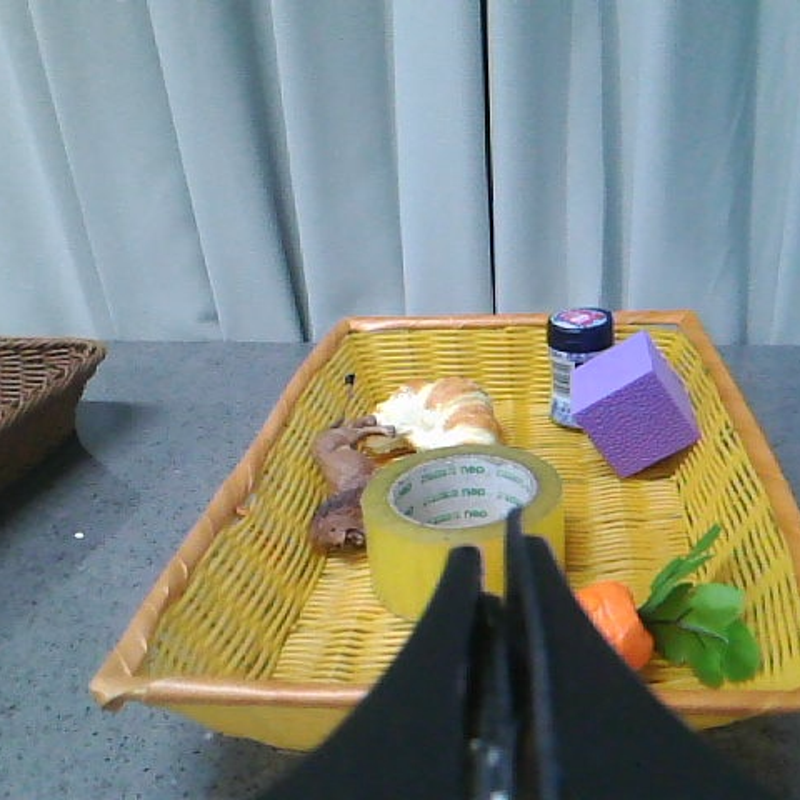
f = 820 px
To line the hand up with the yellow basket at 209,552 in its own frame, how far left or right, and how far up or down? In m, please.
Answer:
left: 0.137 m, then down: 0.146 m
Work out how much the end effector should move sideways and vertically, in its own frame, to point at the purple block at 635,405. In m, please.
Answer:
right: 0.088 m, then down: 0.123 m
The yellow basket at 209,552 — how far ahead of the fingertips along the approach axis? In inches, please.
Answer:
9.6 in
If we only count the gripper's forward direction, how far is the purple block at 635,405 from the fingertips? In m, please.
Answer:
0.376 m
